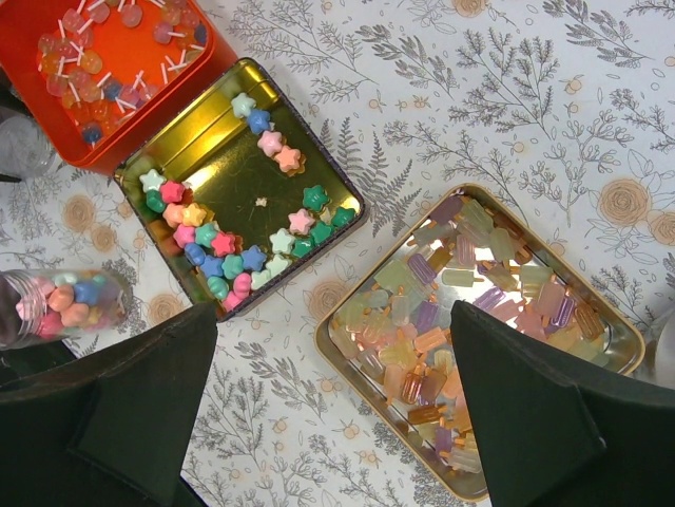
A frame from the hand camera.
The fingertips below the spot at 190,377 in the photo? no
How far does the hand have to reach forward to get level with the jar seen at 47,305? approximately 11cm
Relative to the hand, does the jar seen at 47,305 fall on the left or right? left
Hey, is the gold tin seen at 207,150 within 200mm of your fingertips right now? no
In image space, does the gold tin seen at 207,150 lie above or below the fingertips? above
